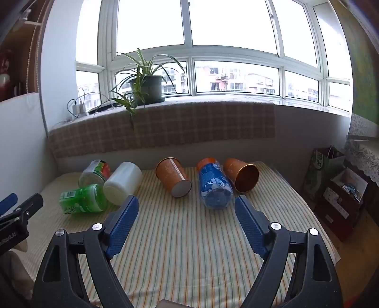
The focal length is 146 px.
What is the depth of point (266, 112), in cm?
43.5
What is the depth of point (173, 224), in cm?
26.4
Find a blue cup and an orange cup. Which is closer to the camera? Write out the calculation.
Blue cup: pixel (214, 187), depth ~ 26.7 cm
Orange cup: pixel (174, 176), depth ~ 32.3 cm
Comparison: 26.7 < 32.3
Closer to the camera: blue cup
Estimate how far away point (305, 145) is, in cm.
50.1
